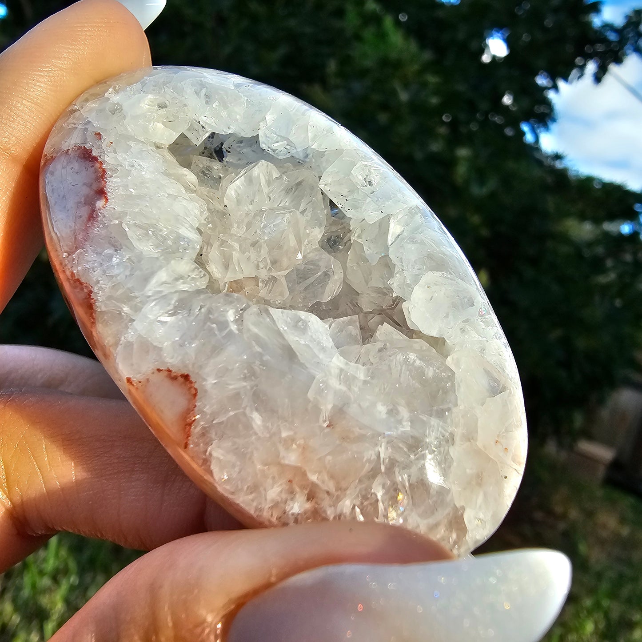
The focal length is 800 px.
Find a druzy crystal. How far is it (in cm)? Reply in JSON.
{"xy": [281, 306], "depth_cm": 8.6}
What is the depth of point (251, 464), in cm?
7.8
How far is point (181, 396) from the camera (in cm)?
7.8
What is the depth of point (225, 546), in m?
0.074
